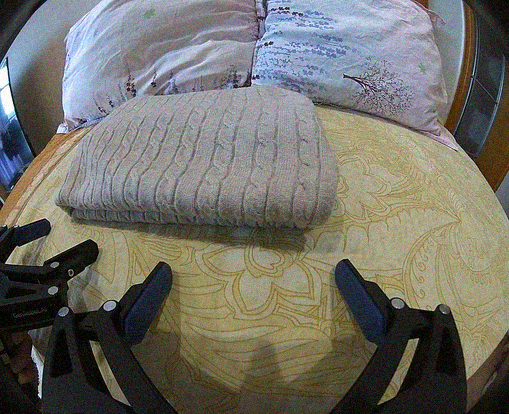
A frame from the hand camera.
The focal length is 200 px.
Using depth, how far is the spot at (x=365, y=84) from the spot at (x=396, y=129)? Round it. ~0.10 m
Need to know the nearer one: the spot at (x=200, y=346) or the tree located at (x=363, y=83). The spot at (x=200, y=346)
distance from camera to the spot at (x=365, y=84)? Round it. ~0.23 m
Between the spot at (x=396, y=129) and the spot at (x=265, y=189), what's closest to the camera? The spot at (x=265, y=189)
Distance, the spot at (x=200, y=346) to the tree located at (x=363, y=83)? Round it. ~0.37 m
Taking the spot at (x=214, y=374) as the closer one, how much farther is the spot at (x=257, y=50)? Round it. ~0.20 m
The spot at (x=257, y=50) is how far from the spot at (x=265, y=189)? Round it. ~0.32 m
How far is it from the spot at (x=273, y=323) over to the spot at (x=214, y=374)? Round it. ~0.04 m
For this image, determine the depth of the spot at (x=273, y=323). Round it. ~0.09 m
